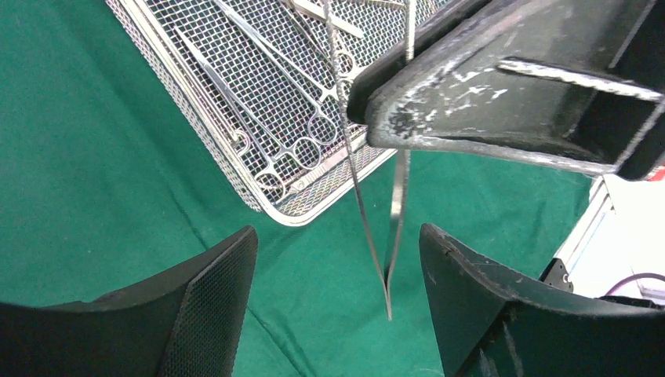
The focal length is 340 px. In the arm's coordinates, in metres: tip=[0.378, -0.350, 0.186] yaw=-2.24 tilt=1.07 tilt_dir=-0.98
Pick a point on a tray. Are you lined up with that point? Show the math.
Tray: pixel (259, 200)
Spot straight below the gripper: (244, 230)
Offset right in the picture ≈ -0.008 m, ignoring height (the point only appears right of the landing spot because of the viewpoint)
Offset up in the picture ≈ 0.020 m
Picture right, in the arm's axes = (cos(yaw), sin(yaw)) = (cos(-2.24), sin(-2.24)) = (-0.620, -0.784)
Picture up, in the arm's axes = (-sin(yaw), cos(yaw)) = (0.784, -0.620)
Move = offset right × picture right + offset up × picture up = -0.008 × (-0.620, -0.784) + 0.020 × (0.784, -0.620) = (0.021, -0.006) m
Target = tip + move = (0.378, -0.350) + (0.021, -0.006) = (0.399, -0.356) m
Distance to move = √(0.021² + (-0.006)²) = 0.022 m
Lined up (within 0.02 m)? 0.022 ≥ 0.02, so no
